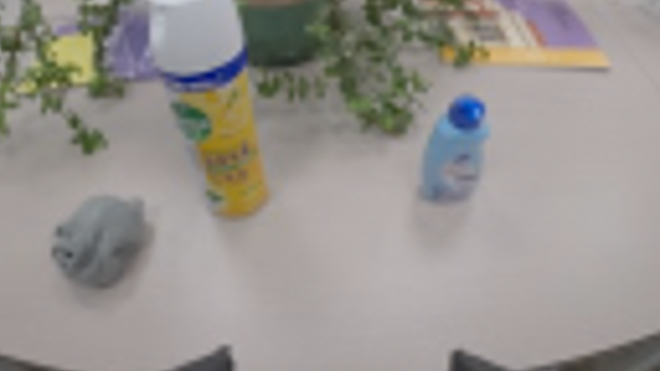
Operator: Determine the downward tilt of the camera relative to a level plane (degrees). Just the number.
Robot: 52
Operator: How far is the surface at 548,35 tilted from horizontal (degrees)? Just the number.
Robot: 2
